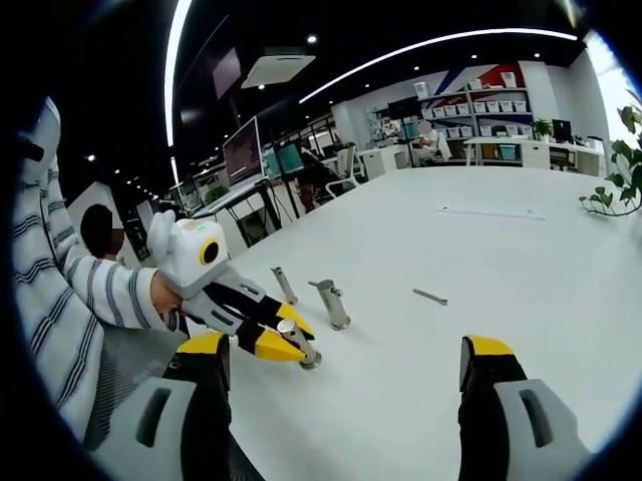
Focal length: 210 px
point (303, 209) depth estimate (m): 2.32
point (335, 109) vs point (444, 108) closest: point (444, 108)
depth margin point (351, 77) over point (315, 363) (m): 3.87
point (392, 173) camera range (m): 1.04
point (206, 347) camera distance (m): 0.12
est. distance point (392, 173) to point (315, 363) (m): 1.03
